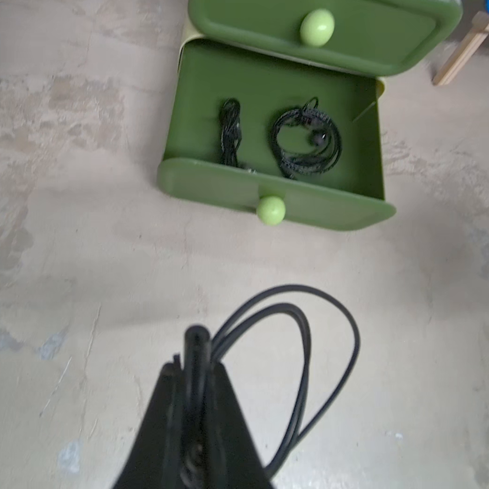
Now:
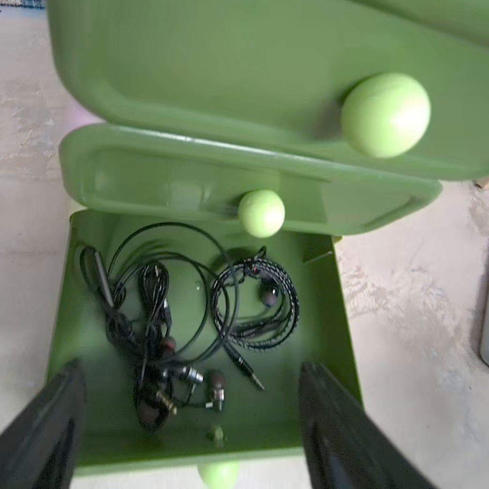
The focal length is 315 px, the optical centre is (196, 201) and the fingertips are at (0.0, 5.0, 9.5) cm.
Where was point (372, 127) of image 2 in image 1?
out of view
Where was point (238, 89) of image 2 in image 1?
out of view
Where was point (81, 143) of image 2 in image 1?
out of view
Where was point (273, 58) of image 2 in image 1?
out of view
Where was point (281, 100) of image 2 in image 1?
out of view
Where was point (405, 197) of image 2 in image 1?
[432, 23]
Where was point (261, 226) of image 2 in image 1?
[314, 35]
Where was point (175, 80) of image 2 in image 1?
out of view
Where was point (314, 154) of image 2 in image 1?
out of view
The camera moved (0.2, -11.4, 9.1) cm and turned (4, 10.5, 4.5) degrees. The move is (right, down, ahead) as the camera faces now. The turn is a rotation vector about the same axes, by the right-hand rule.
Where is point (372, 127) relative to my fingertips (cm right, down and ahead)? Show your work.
Same point in image 1: out of view, so can't triangulate
Depth by eye ≈ 9.1 cm
Right of the camera = (x - centre x) · depth / focal length = (372 - 196) · 9.1 / 315 = 5.1 cm
Down from the camera = (y - centre y) · depth / focal length = (127 - 201) · 9.1 / 315 = -2.1 cm
Offset = (right, down, depth) - fingertips = (5.1, -2.1, 9.1) - (0.0, 5.0, 9.5) = (5.1, -7.1, -0.4) cm
Between the fingers? no
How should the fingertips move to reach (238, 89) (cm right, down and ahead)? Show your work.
Same point in image 1: out of view, so can't triangulate
Depth by eye ≈ 9.5 cm
Right of the camera ≈ 1.3 cm
Down from the camera ≈ -3.2 cm
Offset = (right, down, depth) - fingertips = (1.3, -3.2, 9.5) - (0.0, 5.0, 9.5) = (1.3, -8.2, 0.0) cm
Between the fingers? no
